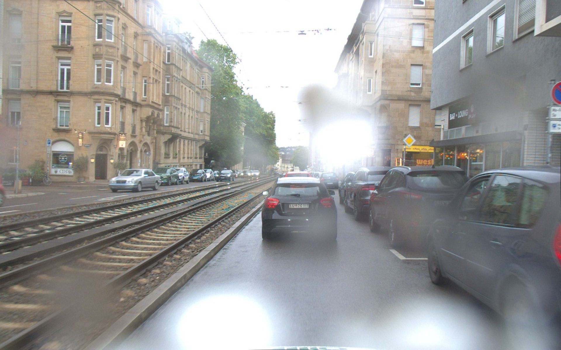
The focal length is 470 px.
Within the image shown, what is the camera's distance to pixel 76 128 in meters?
40.2

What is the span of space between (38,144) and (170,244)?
3539cm

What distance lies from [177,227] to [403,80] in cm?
3025

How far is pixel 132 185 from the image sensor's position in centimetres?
2944

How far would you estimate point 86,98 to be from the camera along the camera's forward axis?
131 feet

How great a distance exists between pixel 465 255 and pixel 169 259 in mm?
5307

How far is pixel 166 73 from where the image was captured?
56.3 m

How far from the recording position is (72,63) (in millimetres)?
40042

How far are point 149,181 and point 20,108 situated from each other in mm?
17843

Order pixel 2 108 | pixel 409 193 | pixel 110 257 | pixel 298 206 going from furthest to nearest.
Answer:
1. pixel 2 108
2. pixel 298 206
3. pixel 409 193
4. pixel 110 257

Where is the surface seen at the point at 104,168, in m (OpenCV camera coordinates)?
(-15.87, -0.35, 41.52)

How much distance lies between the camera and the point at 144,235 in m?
11.5

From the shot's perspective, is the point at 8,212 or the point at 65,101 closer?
the point at 8,212

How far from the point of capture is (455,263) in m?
5.93

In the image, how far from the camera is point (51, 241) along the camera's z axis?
404 inches

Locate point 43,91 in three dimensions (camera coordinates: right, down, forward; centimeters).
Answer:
(-2057, -658, 4016)

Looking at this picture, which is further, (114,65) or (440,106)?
(114,65)

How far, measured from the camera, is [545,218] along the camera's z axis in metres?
3.94

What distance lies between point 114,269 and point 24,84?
127 feet

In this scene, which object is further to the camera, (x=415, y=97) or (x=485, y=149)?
(x=415, y=97)

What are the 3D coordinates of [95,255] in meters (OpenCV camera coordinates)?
(-3.50, 1.48, 8.73)

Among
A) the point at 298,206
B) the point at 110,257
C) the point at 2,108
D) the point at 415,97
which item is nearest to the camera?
the point at 110,257

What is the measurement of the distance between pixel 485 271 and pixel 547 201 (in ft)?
3.88
